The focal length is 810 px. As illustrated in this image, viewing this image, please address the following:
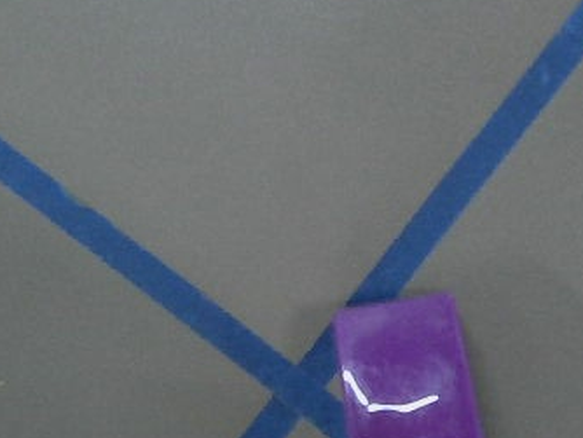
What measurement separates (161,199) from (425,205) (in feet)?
0.241

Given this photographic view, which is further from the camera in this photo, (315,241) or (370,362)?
(315,241)

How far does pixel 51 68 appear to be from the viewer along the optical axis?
23.6 cm

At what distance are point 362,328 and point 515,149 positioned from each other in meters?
0.066

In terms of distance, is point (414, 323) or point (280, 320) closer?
point (414, 323)

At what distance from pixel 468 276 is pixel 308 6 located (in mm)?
87

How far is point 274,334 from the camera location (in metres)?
0.222

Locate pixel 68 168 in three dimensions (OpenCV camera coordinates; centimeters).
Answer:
(-6.3, -1.4, 23.3)

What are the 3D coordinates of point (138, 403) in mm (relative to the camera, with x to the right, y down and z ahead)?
(-43, 52, 226)

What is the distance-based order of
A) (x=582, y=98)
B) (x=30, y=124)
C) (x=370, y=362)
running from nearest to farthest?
(x=370, y=362) → (x=582, y=98) → (x=30, y=124)

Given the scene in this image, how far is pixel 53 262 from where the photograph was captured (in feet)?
0.761

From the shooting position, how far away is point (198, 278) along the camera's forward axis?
226 millimetres

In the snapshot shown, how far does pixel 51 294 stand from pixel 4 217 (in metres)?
0.026

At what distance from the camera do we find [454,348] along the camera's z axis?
19.2cm

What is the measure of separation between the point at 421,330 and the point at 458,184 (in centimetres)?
4.6

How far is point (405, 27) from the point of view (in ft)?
0.731

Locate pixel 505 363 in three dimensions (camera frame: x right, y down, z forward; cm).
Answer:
(5.7, 3.9, 21.3)

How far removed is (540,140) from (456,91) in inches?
1.03

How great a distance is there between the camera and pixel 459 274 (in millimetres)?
216

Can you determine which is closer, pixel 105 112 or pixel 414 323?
pixel 414 323

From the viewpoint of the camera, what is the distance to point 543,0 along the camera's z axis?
0.716 feet

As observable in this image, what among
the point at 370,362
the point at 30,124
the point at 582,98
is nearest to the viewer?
the point at 370,362

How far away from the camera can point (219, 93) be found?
0.229 metres
